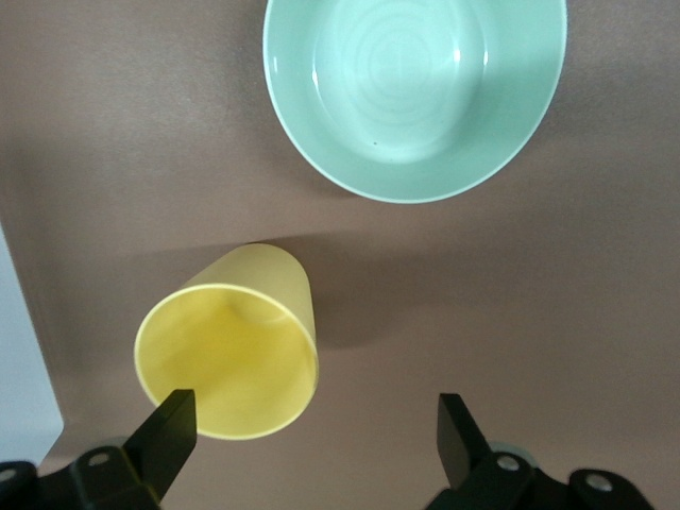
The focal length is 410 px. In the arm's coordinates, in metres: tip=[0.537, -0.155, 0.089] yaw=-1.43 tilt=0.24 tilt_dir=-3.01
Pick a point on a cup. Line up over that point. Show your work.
Cup: pixel (228, 346)
Going straight down, the gripper lands at: (319, 387)
Gap right in the image ≈ -0.054 m
Gap up in the image ≈ -0.008 m, ignoring height (the point only appears above the landing spot because of the viewpoint)
Image right, in the arm's axes = (cos(yaw), sin(yaw)) = (cos(-1.43), sin(-1.43)) = (0.140, -0.990)
Image up, in the arm's axes = (-sin(yaw), cos(yaw)) = (0.990, 0.140)
Move = gap right × image right + gap up × image up = -0.054 × (0.140, -0.990) + (-0.008) × (0.990, 0.140) = (-0.015, 0.052) m
Goal = tip + move = (0.537, -0.155) + (-0.015, 0.052) = (0.522, -0.103) m
Length of the move = √((-0.015)² + 0.052²) = 0.054 m
Lined up already (within 0.02 m)? 0.054 ≥ 0.02, so no
